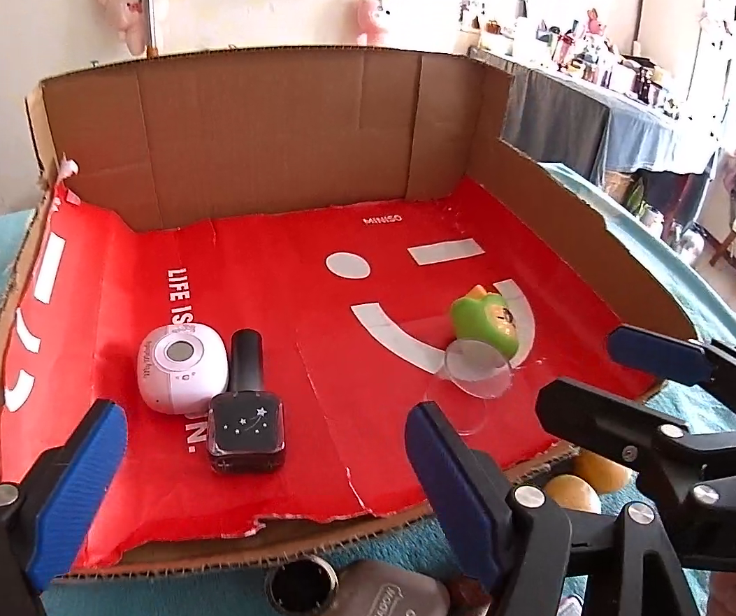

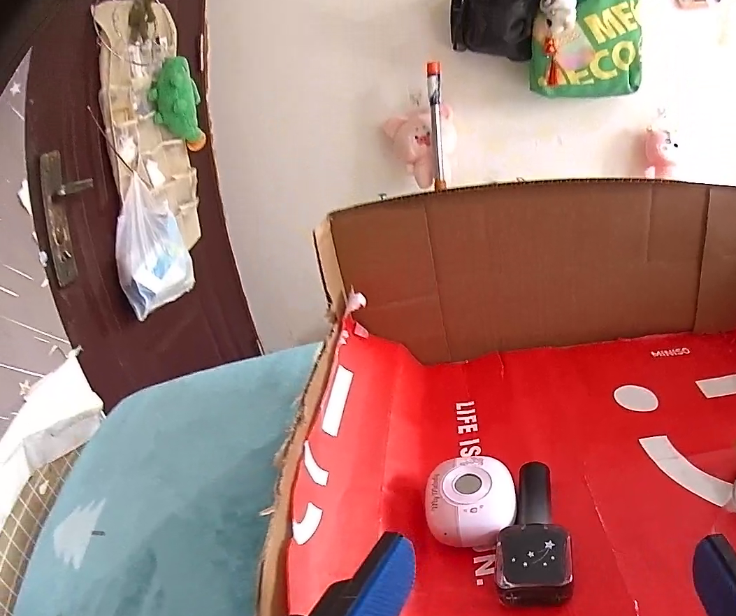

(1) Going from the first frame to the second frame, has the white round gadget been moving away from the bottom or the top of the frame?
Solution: the top
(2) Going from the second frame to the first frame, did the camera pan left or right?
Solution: right
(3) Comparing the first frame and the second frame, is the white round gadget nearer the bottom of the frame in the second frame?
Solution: yes
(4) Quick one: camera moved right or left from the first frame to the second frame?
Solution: left
